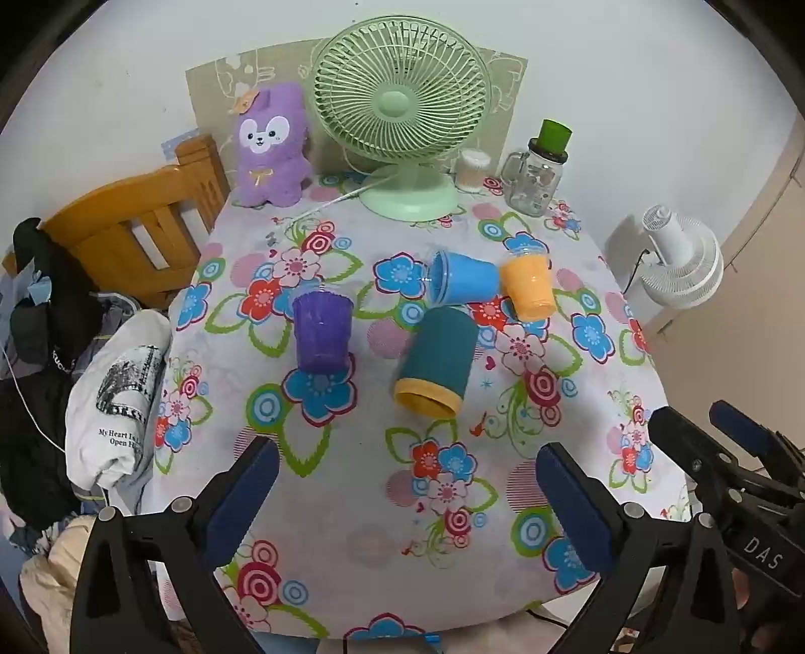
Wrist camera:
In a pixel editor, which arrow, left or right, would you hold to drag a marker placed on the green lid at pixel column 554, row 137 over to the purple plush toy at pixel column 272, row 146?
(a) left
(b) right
a
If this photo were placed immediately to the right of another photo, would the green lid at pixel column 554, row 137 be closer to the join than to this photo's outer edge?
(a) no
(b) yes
a
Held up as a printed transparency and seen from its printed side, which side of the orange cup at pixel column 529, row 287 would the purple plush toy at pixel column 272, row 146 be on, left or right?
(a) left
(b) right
a
